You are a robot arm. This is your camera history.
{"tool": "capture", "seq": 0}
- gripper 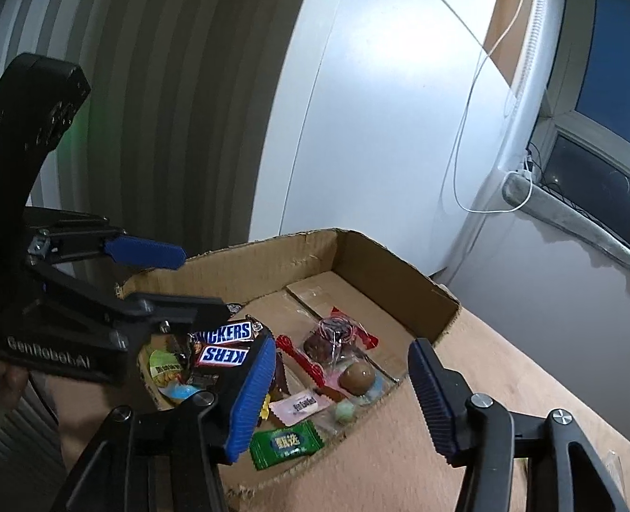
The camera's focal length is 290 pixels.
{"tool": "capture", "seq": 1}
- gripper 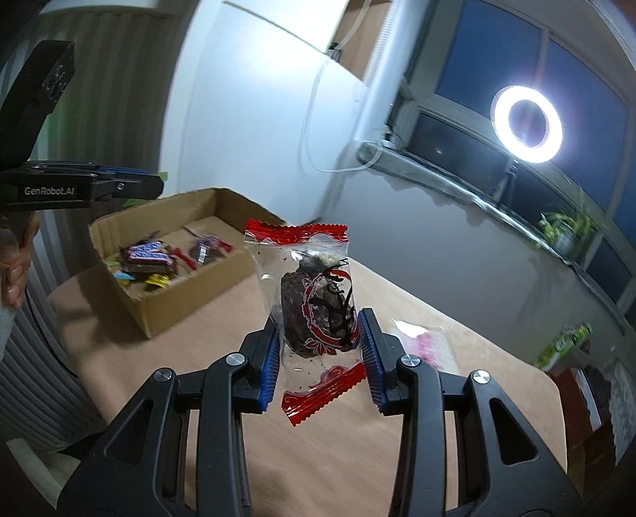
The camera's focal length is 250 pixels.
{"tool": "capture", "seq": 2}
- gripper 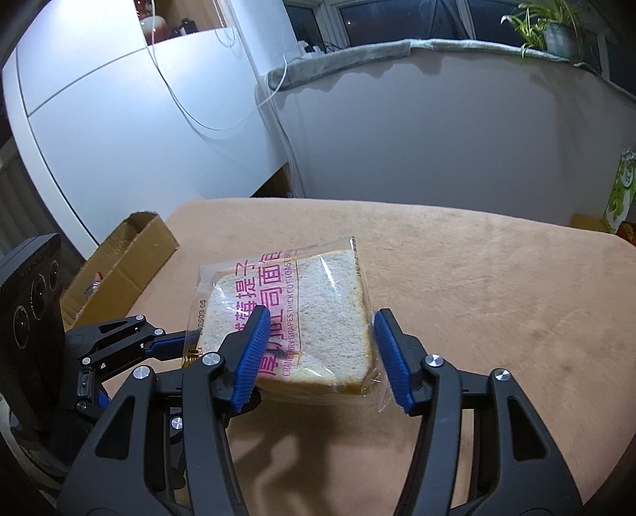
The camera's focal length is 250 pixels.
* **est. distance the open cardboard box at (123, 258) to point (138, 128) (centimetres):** 31.2
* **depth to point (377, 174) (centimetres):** 67.9
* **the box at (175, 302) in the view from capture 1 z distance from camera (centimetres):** 21.2
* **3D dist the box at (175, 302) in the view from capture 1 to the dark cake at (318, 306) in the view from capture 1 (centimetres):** 18.8
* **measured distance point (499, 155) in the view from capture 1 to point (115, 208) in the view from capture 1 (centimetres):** 175.3
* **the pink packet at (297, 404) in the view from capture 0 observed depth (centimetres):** 18.5
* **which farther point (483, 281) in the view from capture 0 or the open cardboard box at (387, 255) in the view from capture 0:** point (483, 281) in the view from capture 0
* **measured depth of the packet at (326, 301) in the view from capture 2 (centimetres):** 11.6
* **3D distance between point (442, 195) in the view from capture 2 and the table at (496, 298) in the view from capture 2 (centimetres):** 55.7
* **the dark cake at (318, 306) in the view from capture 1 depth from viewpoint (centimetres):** 9.5
